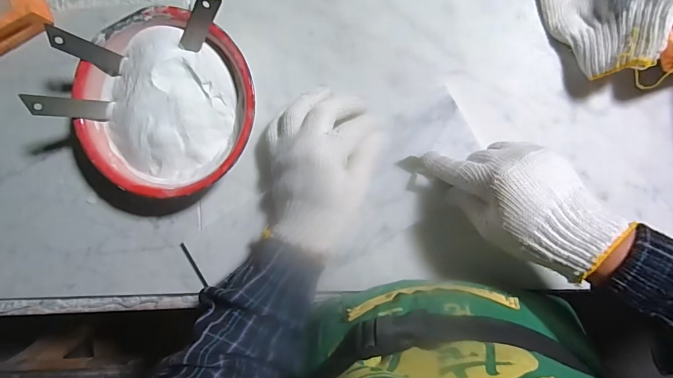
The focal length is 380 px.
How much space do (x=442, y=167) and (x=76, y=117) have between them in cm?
33.7

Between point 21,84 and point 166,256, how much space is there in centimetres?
24.3

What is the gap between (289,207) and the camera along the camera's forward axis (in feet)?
1.07

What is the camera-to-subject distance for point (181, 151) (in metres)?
0.35

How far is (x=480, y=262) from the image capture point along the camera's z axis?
13.53 inches

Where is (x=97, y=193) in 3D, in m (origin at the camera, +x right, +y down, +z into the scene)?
(-0.253, 0.004, 0.398)

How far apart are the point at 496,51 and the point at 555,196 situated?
0.538ft

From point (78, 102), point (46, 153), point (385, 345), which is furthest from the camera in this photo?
point (46, 153)

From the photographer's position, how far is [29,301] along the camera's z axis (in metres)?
0.43

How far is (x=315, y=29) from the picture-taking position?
1.209ft

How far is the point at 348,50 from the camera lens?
0.37 m

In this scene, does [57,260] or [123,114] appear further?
[57,260]

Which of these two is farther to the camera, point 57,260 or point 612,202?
point 57,260

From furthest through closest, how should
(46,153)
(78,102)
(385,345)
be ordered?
(46,153), (78,102), (385,345)

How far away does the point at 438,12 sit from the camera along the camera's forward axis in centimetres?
36.4

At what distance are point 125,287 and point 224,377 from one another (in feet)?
0.65

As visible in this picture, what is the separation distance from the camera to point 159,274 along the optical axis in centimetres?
39.6

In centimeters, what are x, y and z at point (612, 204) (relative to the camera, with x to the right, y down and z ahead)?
(26.4, 1.5, 35.9)

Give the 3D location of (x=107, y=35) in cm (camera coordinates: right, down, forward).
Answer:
(-20.8, -14.0, 34.2)

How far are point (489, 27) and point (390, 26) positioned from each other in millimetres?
95

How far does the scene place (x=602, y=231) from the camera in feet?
0.87

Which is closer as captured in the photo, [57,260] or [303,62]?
[303,62]

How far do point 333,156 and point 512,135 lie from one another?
0.18 m
